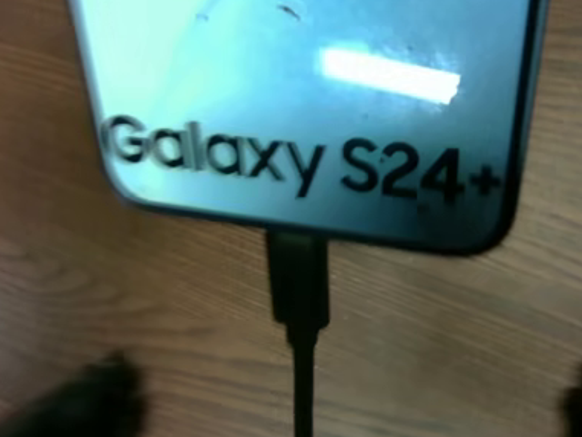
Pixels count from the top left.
how far away is pixel column 459, row 156 from the camera in this shot
A) 3.1 cm B) 0.7 cm C) 1.4 cm D) 6.6 cm
Answer:
D
From where the camera stands, is pixel column 2, row 266 or pixel column 31, row 428 closer?
A) pixel column 31, row 428 B) pixel column 2, row 266
Answer:
A
What distance separates pixel column 28, row 324 from the camera?
A) 95.1 cm B) 44.4 cm
Answer:
B
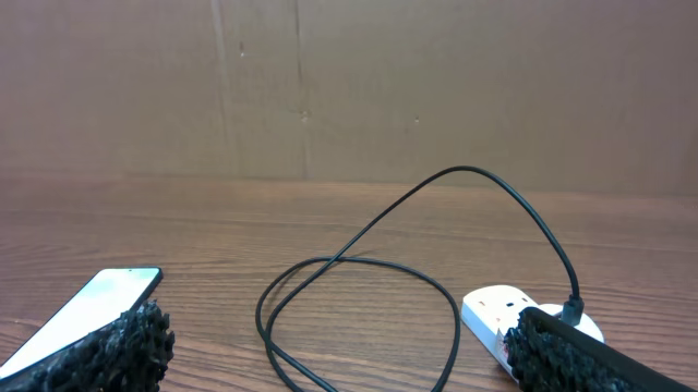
how far away is pixel column 248, row 112 from the camera in this shot
A) 101.0 cm B) 62.4 cm
Answer:
B
From where the camera stands, is pixel column 359, row 191 or pixel column 476, row 252 closer?
A) pixel column 359, row 191 B) pixel column 476, row 252
Answer:
B
What distance separates pixel column 303, row 301 from the camera?
A) 17.6 cm B) 76.5 cm C) 36.7 cm D) 8.4 cm
Answer:
C
